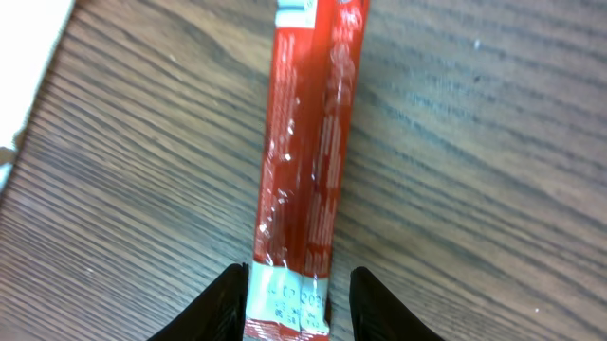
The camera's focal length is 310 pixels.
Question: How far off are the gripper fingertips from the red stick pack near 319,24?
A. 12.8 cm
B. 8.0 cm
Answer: B

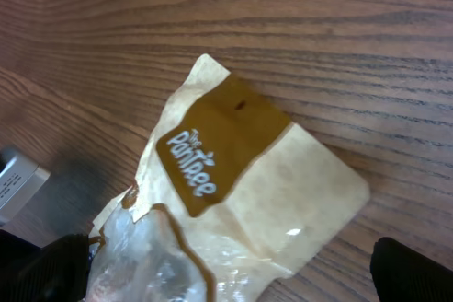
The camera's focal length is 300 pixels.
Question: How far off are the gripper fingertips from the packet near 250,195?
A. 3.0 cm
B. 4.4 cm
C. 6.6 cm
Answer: C

